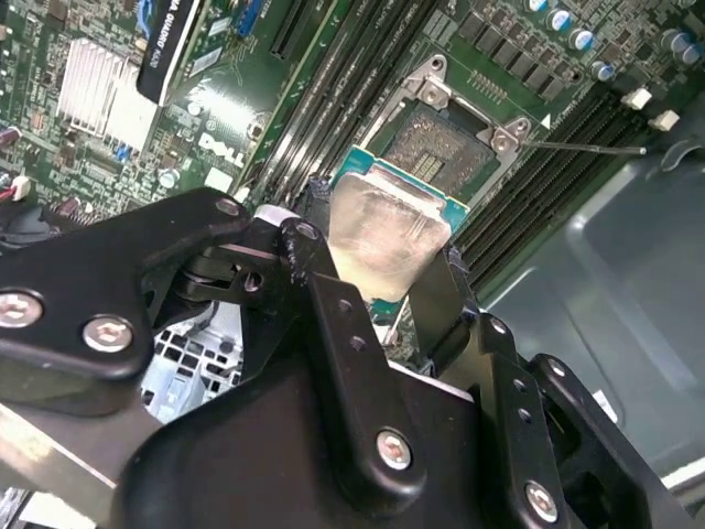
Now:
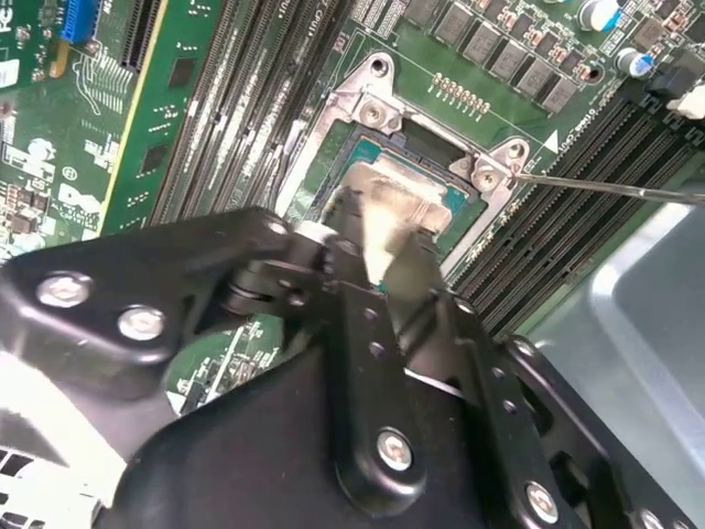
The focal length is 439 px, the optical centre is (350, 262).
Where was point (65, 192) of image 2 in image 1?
[204, 139]
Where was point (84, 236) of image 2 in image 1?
[210, 173]
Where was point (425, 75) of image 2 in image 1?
[466, 71]
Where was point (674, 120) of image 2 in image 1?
[624, 109]
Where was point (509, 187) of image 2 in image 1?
[516, 151]
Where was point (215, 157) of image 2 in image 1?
[317, 119]
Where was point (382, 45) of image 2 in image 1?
[440, 50]
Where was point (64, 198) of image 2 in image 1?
[202, 144]
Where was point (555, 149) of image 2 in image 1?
[548, 126]
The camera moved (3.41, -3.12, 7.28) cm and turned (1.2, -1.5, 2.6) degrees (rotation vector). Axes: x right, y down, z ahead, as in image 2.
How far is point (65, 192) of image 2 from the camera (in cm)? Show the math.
Match in image 1: (204, 139)
Lens distortion: small
Without the rotation = (204, 139) rotated by (-1.2, 1.5, -2.6) degrees = (212, 156)
Shift in x = 212 - 65 = 147 px
Pixels from centre = 212 - 350 = -138 px
Depth = (focal length * move right - pixels from centre * move ahead) / shift = (439 * 3.41 - (-138) * 7.28) / 147 = (1496.99 - (-1004.64)) / 147 = 2501.63 / 147 = 17.0 cm
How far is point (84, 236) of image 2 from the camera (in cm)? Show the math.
Match in image 1: (210, 173)
Lens distortion: small
Without the rotation = (210, 173) rotated by (-1.2, 1.5, -2.6) degrees = (219, 189)
Shift in x = 219 - 84 = 135 px
Pixels from centre = 219 - 350 = -131 px
Depth = (focal length * move right - pixels from centre * move ahead) / shift = (439 * 3.41 - (-131) * 7.28) / 135 = (1496.99 - (-953.68)) / 135 = 2450.67 / 135 = 18.2 cm
